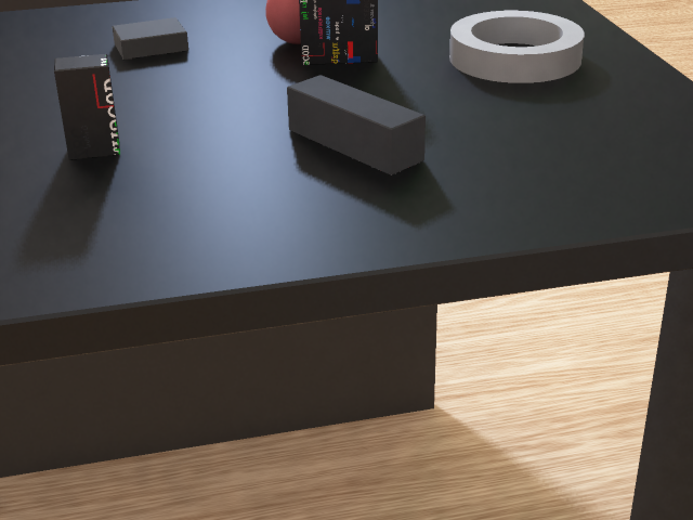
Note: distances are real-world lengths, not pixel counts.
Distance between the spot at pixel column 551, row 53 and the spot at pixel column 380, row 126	0.21 m
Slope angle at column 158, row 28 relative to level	0 degrees
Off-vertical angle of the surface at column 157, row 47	0 degrees
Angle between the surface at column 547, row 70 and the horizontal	90 degrees
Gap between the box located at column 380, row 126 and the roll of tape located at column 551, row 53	0.14 m
